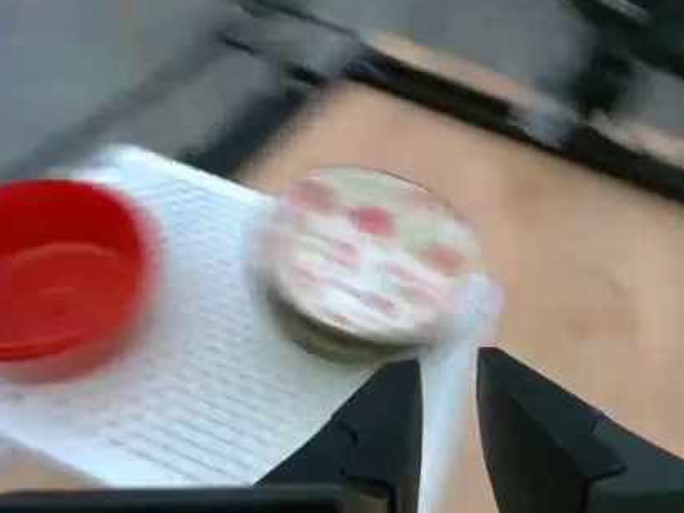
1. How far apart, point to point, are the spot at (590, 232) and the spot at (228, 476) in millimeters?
About 578 mm.
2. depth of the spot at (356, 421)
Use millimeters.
I'd say 74 mm.
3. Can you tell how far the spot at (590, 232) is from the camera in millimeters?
The depth is 690 mm.
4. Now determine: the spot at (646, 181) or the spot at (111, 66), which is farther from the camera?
It would be the spot at (111, 66).
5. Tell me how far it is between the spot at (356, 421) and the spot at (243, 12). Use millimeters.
3140 mm or so.
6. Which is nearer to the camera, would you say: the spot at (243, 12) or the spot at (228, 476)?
I'd say the spot at (228, 476).
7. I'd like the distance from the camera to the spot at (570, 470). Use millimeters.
About 59 mm from the camera.
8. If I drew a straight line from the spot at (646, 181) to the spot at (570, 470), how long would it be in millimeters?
Close to 827 mm.
